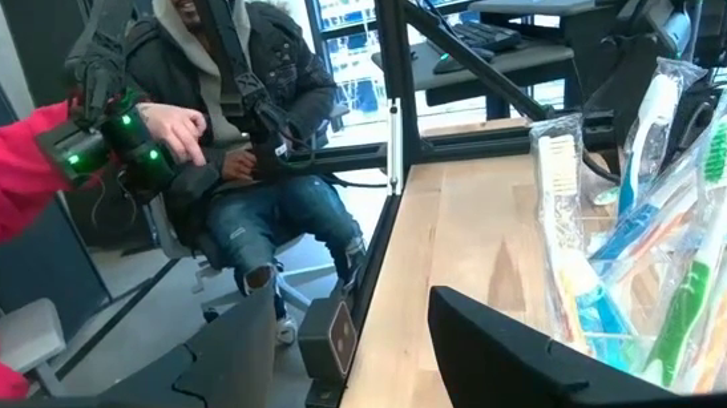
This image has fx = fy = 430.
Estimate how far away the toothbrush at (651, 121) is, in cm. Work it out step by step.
Real size ≈ 8.1 cm
Edge pixels: (618, 201), (670, 77)
Apparent size = √((670 - 618)² + (201 - 77)²) = 134 px
Distance = focal length × real size / apparent size = 430 × 8.1 / 134 = 26.0 cm
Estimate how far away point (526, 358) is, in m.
0.07
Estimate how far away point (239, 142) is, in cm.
126.5
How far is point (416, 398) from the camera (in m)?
0.30
